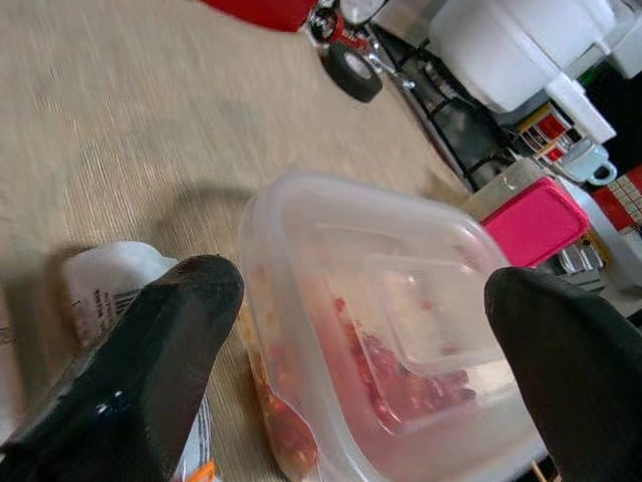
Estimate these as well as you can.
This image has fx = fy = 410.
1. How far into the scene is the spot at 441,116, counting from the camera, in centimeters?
55.7 centimeters
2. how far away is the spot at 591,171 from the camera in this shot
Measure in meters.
0.892 meters
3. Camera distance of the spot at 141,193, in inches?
7.5 inches
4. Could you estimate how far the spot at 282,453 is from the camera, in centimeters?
15.8 centimeters
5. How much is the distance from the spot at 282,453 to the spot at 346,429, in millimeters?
48 millimeters
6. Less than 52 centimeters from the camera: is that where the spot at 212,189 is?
yep
